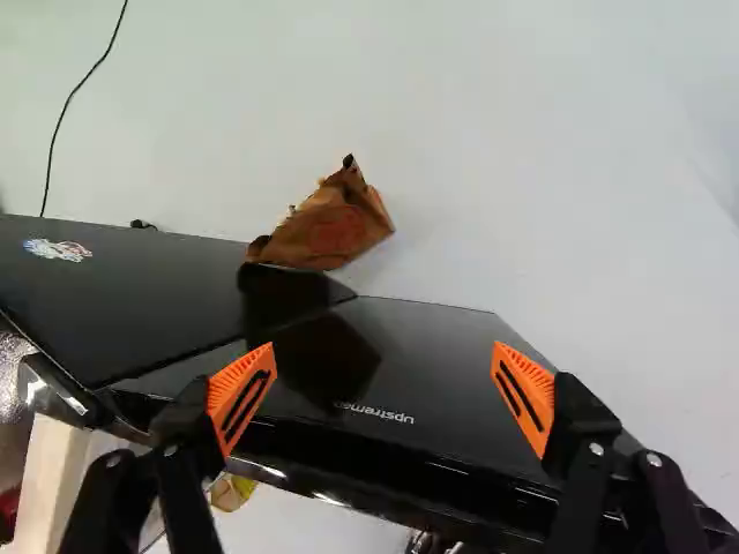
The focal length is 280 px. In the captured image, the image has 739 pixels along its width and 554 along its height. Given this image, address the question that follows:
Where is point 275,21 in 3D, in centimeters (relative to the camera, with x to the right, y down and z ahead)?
(-40.1, -102.2, 102.5)

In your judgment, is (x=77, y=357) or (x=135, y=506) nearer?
(x=135, y=506)

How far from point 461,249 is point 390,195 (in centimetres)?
31.0

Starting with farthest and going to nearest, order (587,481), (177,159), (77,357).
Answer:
1. (177,159)
2. (77,357)
3. (587,481)

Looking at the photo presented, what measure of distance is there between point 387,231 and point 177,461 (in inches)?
34.79

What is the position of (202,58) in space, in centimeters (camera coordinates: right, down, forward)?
(-73.2, -95.1, 110.6)

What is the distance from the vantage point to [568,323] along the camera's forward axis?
87.4cm

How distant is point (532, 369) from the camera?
143 mm

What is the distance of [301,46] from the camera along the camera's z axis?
1.010 meters

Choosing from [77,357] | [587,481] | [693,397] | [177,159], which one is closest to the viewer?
[587,481]

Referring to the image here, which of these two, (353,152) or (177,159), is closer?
(353,152)

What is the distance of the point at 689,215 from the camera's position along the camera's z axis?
0.790 metres

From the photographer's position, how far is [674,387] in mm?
818

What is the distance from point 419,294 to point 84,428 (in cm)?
85.0

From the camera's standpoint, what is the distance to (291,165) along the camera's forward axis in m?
1.051

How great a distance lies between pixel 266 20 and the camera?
1.034 meters

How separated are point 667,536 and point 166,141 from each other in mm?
1654

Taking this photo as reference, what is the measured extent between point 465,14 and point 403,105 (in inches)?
13.40

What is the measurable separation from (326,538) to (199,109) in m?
1.825

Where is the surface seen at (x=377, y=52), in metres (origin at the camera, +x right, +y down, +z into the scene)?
(-0.013, -0.828, 0.952)

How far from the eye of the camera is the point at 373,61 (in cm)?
95.8

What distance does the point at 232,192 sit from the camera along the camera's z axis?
1.117m

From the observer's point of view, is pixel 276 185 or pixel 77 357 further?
pixel 276 185
